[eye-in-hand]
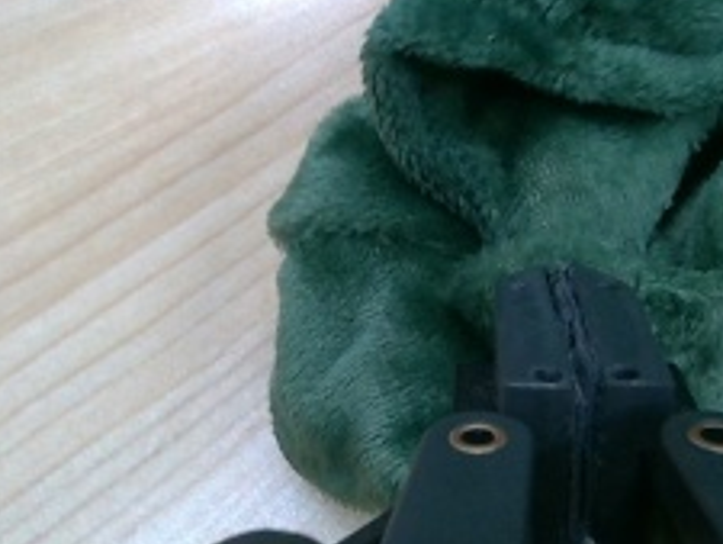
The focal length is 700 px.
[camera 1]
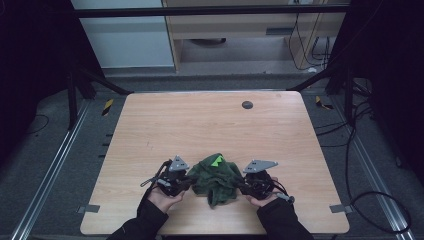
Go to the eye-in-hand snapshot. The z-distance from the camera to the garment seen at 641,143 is 0.115 metres.
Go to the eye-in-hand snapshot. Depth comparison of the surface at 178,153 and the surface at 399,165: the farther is the surface at 178,153.
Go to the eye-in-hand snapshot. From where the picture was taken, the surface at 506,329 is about 0.086 metres away.
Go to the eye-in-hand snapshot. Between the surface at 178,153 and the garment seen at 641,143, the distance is 0.123 metres.
